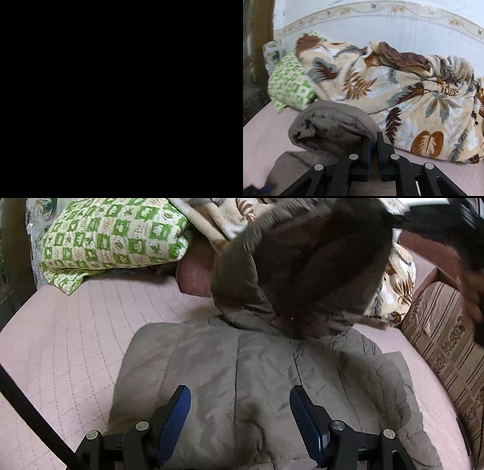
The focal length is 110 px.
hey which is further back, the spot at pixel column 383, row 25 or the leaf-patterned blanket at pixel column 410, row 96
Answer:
That would be the spot at pixel column 383, row 25.
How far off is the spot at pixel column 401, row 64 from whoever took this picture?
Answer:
It's 38.7 centimeters away.
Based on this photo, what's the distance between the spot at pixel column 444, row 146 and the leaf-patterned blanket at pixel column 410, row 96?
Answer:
Just about 20.9 centimeters.
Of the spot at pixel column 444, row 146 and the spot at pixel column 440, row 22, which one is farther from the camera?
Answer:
The spot at pixel column 440, row 22, it's more distant.
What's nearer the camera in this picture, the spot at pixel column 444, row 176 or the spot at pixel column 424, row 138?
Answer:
I'd say the spot at pixel column 444, row 176.
